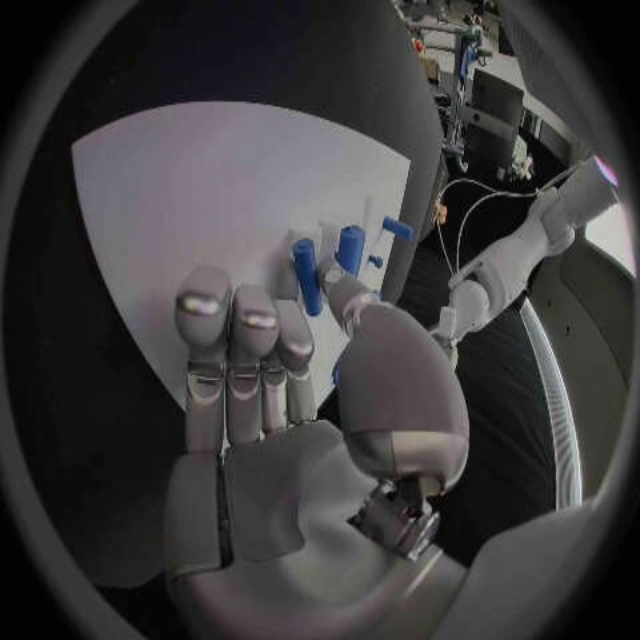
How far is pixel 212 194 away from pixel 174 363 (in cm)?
8.1

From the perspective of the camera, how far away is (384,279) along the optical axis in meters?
0.407

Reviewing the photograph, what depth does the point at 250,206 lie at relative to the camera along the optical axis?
0.301 ft

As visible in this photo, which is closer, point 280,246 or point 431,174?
point 280,246

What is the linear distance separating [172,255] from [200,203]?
2.4 cm

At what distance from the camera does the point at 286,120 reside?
0.082 m

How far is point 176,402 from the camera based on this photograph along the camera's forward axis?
0.100m

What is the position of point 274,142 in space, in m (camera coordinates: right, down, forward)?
(-0.024, -0.083, 0.084)

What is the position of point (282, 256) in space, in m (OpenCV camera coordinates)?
(-0.024, -0.037, 0.127)

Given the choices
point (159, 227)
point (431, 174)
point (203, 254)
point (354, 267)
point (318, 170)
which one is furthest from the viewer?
point (431, 174)

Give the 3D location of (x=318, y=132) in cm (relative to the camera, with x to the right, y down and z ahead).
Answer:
(0.2, -10.6, 10.2)

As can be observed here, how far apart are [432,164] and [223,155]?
59.6 cm

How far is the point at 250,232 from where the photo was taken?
0.099 meters

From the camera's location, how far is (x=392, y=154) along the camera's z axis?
7.46 inches

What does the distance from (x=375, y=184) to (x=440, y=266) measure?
2.428m

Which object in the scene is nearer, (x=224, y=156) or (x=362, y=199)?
(x=224, y=156)

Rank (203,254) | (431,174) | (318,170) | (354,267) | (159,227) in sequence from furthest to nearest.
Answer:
1. (431,174)
2. (354,267)
3. (318,170)
4. (203,254)
5. (159,227)

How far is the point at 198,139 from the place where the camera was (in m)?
0.055

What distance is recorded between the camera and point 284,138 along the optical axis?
87mm

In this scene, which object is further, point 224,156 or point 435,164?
point 435,164

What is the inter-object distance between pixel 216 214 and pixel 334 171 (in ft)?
0.326

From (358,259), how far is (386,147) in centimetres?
13.9

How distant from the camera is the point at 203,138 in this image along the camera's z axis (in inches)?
2.23
